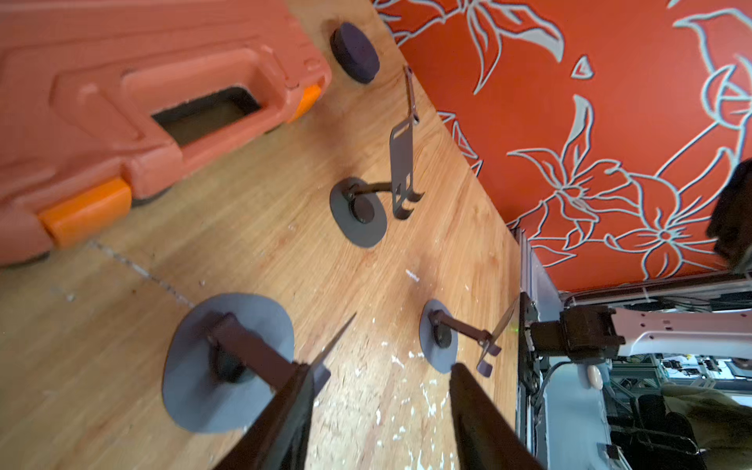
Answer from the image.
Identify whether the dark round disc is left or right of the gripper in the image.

Looks like left.

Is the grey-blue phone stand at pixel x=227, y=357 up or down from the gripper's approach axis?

Go down.

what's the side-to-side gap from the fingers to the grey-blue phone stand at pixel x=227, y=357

That's 10.6 centimetres to the left.

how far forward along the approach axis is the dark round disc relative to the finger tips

38.8 centimetres from the fingertips.

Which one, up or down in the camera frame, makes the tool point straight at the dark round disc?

Up, as the camera sees it.

